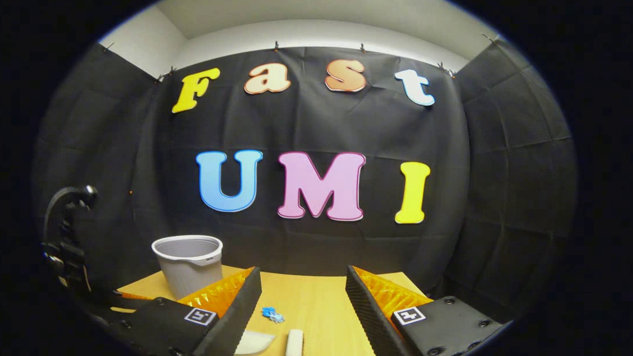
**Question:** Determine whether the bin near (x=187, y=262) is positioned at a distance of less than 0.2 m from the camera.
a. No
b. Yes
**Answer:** a

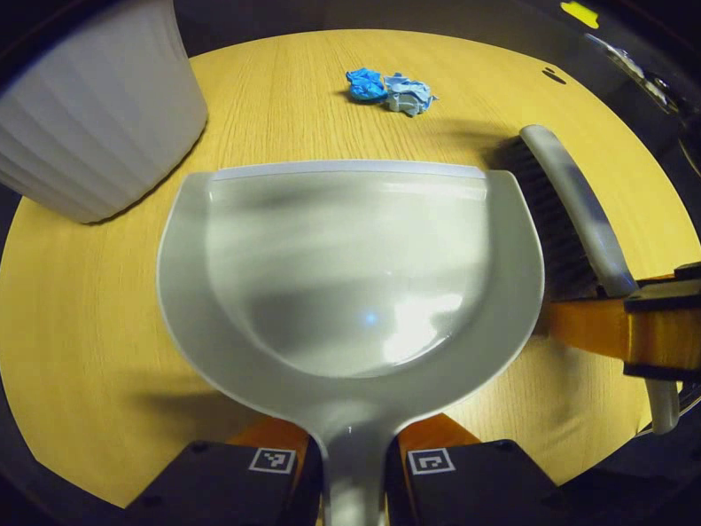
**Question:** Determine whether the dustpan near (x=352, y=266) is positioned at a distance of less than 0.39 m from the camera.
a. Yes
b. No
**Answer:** a

